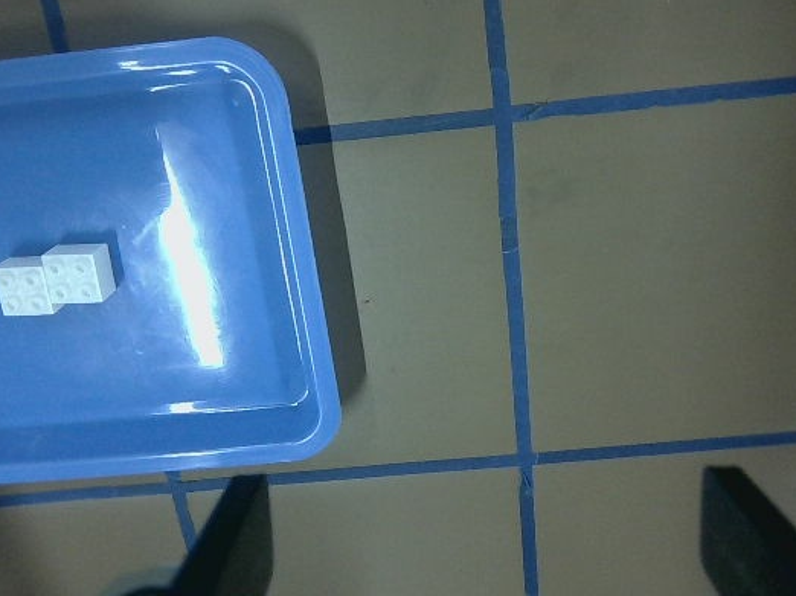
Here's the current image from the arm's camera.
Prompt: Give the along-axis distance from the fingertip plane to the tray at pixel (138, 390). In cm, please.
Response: 30.7 centimeters

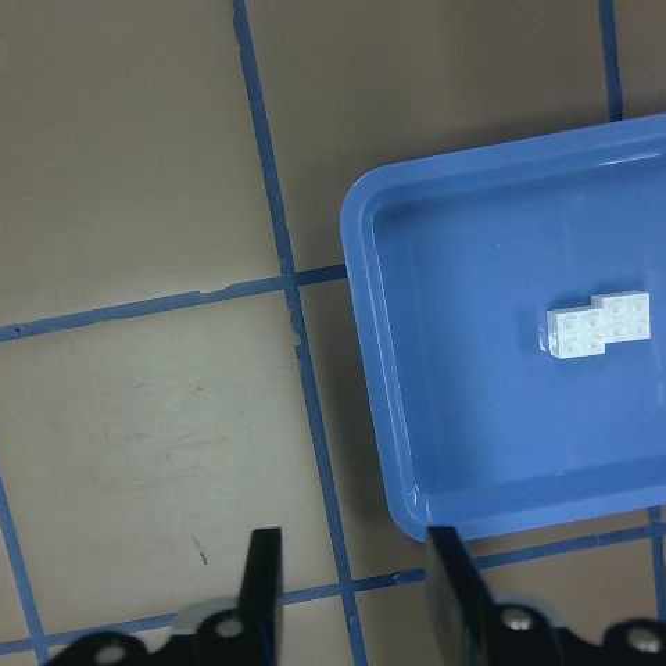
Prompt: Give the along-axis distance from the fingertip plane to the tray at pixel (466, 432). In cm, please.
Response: 31.0 centimeters

